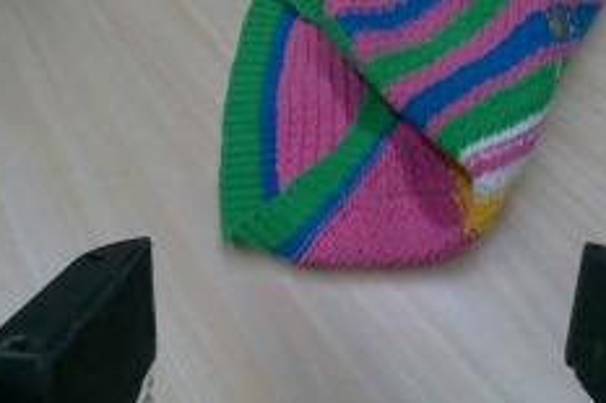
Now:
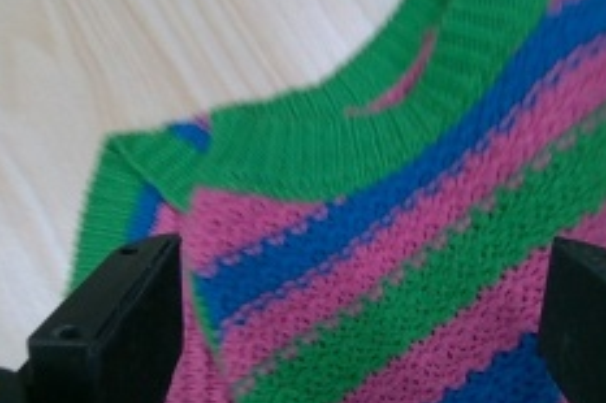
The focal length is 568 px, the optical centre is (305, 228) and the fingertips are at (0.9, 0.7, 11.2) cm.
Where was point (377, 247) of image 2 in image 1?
[439, 9]
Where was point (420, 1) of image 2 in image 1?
out of view
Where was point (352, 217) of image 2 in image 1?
out of view
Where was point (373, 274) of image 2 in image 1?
[437, 22]
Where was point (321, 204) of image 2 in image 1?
out of view
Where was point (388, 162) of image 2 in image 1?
out of view
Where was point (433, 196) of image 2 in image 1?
out of view
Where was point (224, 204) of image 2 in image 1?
out of view
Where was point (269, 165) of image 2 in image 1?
out of view
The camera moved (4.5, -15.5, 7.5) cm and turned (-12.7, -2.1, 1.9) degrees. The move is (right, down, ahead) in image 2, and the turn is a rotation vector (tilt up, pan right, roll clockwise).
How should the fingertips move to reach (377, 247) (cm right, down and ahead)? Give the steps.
Match in image 1: (439, 9)
Lens distortion: small
With the camera's turn undone = (439, 9) rotated by (12.7, 2.1, -1.9) degrees = (469, -161)
Parallax in y = -161 - 247 = -408 px
Pixels from centre = -161 - 228 = -389 px
Depth = (focal length * move down - pixels from centre * move ahead) / parallax = (568 * (-15.5) - (-389) * 7.5) / (-408) = (-8804 - (-2917.5)) / (-408) = -5886.5 / (-408) = 14.4 cm
Right of the camera = (x - centre x) * depth / focal length = (377 - 305) * 14.4 / 568 = 1.8 cm
Down from the camera = (y - centre y) * depth / focal length = (247 - 228) * 14.4 / 568 = 0.5 cm
From the fingertips = (right, down, depth) - fingertips = (1.8, 0.5, 14.4) - (0.9, 0.7, 11.2) = (0.9, -0.2, 3.2) cm
Between the fingers? no
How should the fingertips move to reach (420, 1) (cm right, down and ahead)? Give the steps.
Match in image 1: out of view, so can't triangulate
Depth by eye ~ 17.3 cm
Right of the camera = (x - centre x) * depth / focal length = (420 - 305) * 17.3 / 568 = 3.5 cm
Down from the camera = (y - centre y) * depth / focal length = (1 - 228) * 17.3 / 568 = -6.9 cm
From the fingertips = (right, down, depth) - fingertips = (3.5, -6.9, 17.3) - (0.9, 0.7, 11.2) = (2.6, -7.6, 6.1) cm
Between the fingers? no
